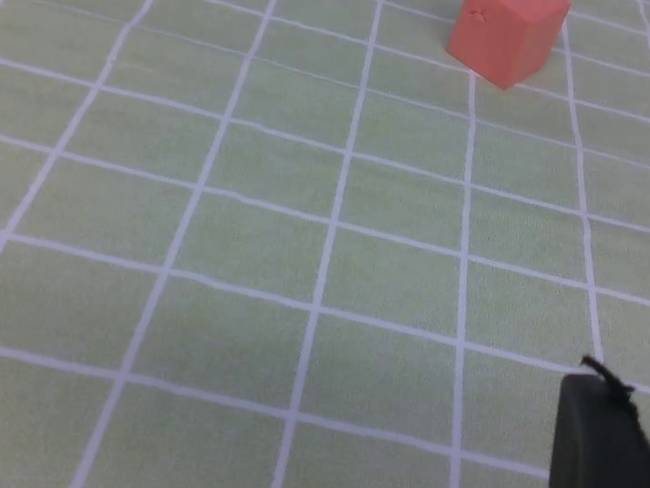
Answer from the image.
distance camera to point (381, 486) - 22.3 cm
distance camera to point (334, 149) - 31.3 cm
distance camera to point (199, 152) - 29.7 cm
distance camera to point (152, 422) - 22.3 cm
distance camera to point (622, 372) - 26.8 cm
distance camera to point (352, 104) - 33.4 cm
